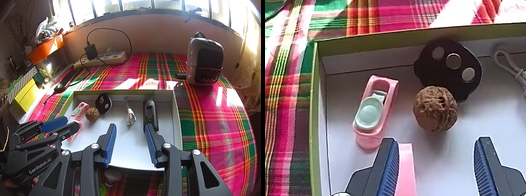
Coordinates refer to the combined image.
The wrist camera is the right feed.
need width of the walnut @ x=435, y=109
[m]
0.027 meters
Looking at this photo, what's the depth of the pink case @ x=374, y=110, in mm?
159 millimeters
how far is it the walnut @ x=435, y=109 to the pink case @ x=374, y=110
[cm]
3.6 centimeters
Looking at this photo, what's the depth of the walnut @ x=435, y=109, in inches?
6.4 inches
